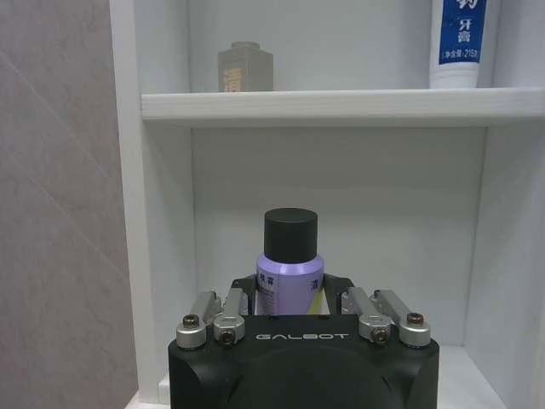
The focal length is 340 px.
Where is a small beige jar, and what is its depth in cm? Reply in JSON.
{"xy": [245, 66], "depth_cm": 24.9}
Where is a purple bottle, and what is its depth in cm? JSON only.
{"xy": [290, 271], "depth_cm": 19.5}
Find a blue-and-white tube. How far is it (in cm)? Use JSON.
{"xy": [459, 42], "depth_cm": 23.5}
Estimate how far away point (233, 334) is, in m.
0.129
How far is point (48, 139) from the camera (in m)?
0.363
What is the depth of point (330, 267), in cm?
33.1
